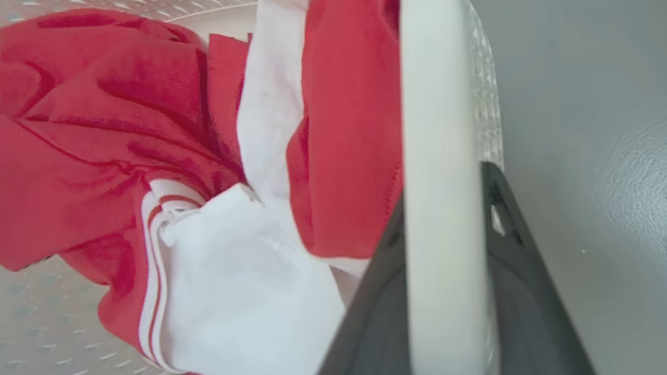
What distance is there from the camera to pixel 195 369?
0.211 metres

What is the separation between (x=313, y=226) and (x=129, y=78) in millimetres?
107

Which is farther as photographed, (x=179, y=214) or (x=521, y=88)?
(x=521, y=88)

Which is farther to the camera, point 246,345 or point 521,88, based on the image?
point 521,88

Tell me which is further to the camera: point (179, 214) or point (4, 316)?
point (4, 316)

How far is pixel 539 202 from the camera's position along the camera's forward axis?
0.807 ft

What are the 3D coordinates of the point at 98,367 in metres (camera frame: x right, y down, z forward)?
(-0.104, 0.081, 0.245)

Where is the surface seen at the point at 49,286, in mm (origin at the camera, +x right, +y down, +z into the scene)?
(-133, 46, 258)

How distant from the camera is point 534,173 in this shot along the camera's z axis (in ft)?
0.813

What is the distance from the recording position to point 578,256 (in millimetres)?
238

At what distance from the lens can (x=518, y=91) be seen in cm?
25.3

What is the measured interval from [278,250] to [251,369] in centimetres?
5.3

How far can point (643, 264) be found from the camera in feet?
0.728

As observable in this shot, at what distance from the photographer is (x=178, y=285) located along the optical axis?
0.200 metres

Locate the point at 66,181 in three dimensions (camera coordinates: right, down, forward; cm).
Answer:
(-10.1, -0.3, 20.3)

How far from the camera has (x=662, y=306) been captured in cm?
21.7

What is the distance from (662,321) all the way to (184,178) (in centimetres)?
24.1

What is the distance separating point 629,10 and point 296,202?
21.0 cm

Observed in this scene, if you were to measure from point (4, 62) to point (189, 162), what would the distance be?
0.089 m

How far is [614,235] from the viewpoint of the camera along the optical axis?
9.01 inches

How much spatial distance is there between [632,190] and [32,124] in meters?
0.275
